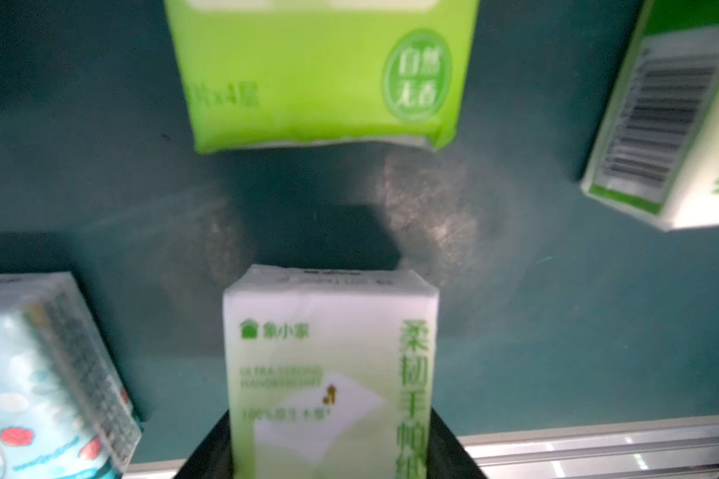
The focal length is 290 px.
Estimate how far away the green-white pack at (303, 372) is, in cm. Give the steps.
Real span ≈ 4.8 cm
Opposite edges: (227, 372), (433, 372)
Apparent span = 433 − 227 = 206 px
Distance = focal length × real span / apparent span = 290 × 4.8 / 206 = 6.8 cm
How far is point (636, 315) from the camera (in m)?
0.12
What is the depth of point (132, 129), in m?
0.07
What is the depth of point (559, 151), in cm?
8.3
